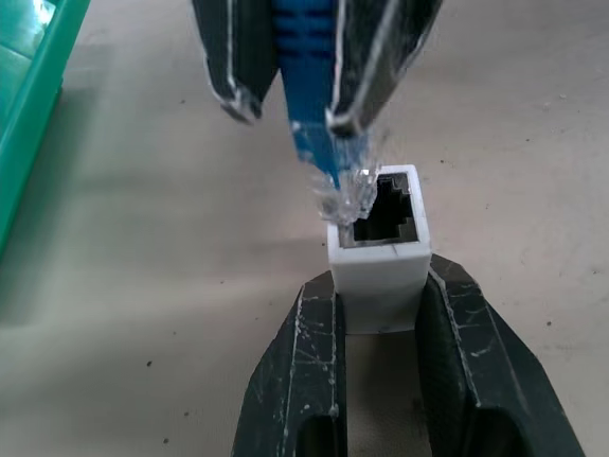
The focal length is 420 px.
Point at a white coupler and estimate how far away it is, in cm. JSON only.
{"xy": [380, 249], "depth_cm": 7.5}
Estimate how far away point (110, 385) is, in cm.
10.0
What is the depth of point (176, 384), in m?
0.098
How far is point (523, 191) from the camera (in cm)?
11.3
